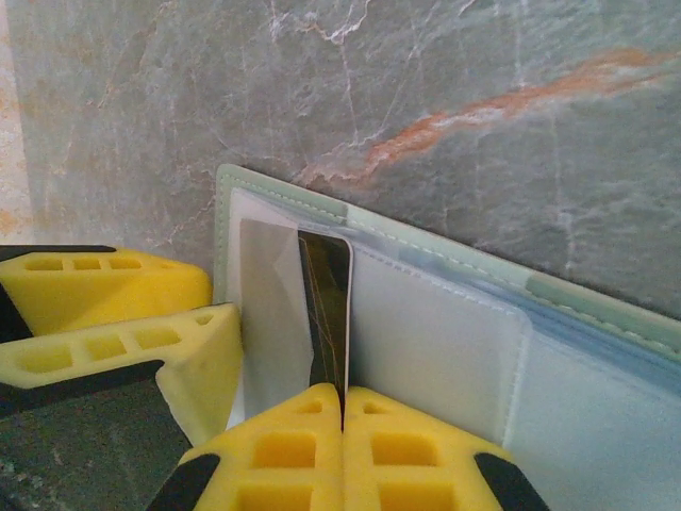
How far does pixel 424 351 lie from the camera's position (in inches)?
3.29

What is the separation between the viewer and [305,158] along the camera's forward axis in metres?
0.108

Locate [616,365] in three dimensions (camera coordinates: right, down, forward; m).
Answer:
(0.040, 0.017, 0.060)

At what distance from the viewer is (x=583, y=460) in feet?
0.211

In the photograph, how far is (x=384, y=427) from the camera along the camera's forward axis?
0.072m

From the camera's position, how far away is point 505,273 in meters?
0.072

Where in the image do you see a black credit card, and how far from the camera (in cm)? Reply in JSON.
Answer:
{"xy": [325, 309], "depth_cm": 10.1}

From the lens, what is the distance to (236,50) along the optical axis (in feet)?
0.410

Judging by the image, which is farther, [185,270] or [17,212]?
[17,212]

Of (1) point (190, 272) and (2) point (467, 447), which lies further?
(1) point (190, 272)

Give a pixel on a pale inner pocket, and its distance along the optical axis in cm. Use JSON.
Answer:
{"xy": [436, 341], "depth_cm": 8.1}

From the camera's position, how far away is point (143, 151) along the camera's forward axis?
193 mm

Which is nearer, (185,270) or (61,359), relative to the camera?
(61,359)

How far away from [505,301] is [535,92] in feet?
0.113

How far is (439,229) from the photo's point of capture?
3.22 inches

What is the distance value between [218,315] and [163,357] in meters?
0.024

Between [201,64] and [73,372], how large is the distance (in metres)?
0.106

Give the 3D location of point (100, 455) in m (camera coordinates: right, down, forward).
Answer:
(-0.052, 0.043, 0.088)

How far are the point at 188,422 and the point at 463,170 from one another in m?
0.086
